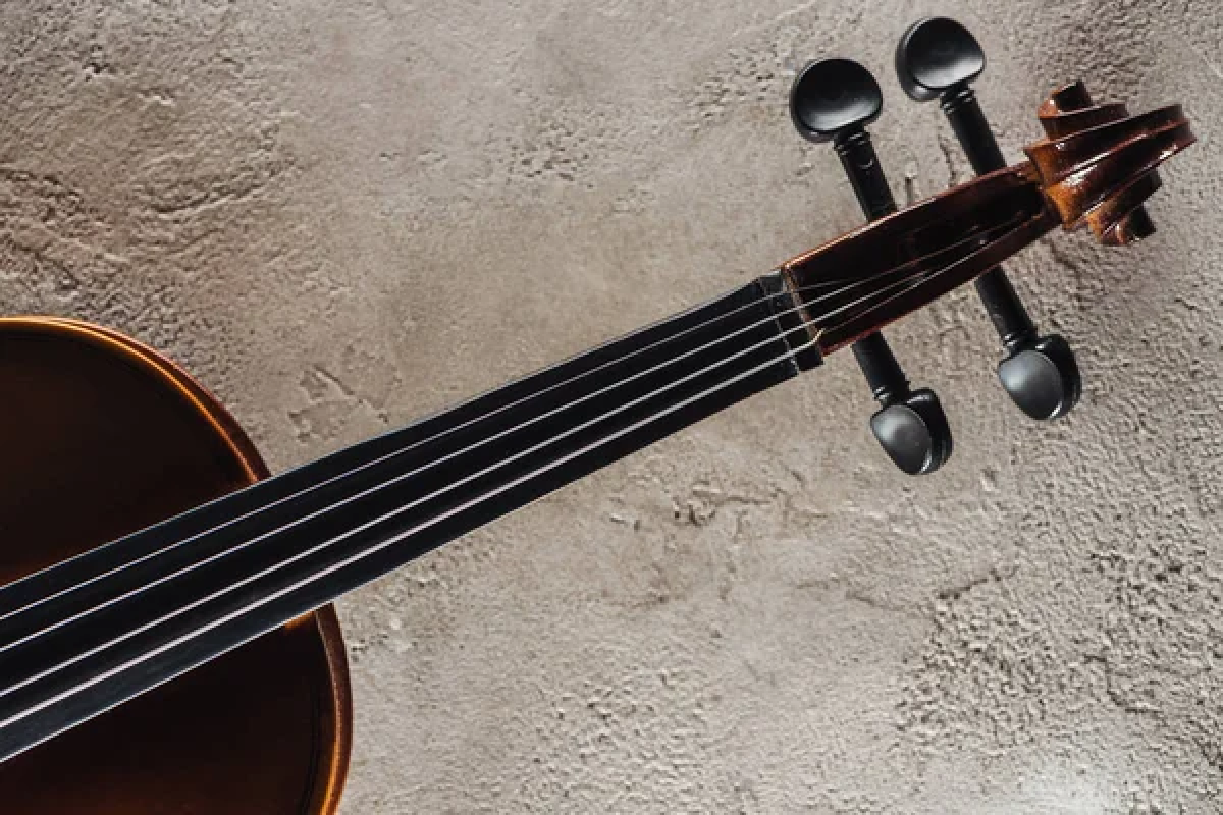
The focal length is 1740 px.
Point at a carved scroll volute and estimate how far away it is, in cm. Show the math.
Position in the image: (1103, 161)
Endpoints: (1060, 88), (1148, 233)
Size in the image = √((1148 - 1060)² + (233 - 88)²) = 170 px
True size ≈ 4.1 cm
Depth = focal length × true size / size in the image = 1740 × 4.1 / 170 = 42.0 cm
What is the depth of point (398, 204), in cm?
54.2
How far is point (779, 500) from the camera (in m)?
0.541
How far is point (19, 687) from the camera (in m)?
0.389
